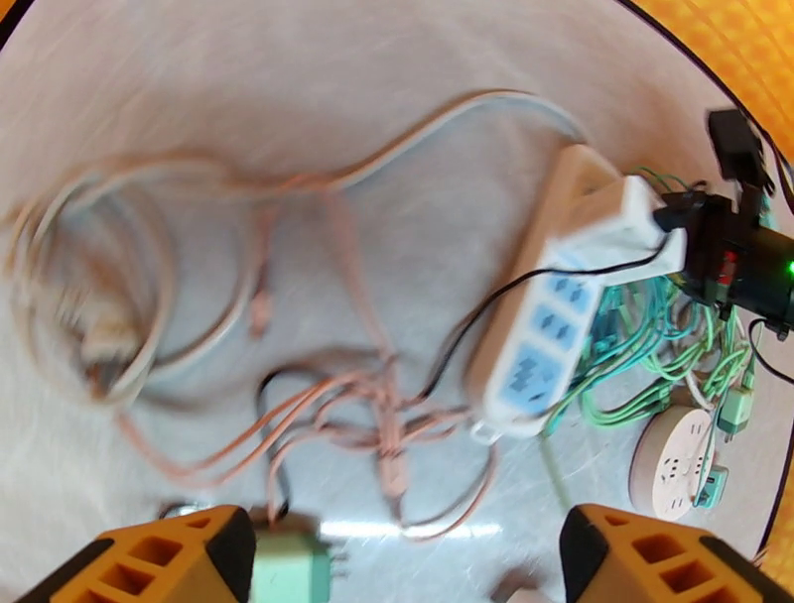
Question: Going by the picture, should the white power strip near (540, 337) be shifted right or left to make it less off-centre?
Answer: Left

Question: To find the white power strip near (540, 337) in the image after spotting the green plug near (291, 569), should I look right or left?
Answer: Right

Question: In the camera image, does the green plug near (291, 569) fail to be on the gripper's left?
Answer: No

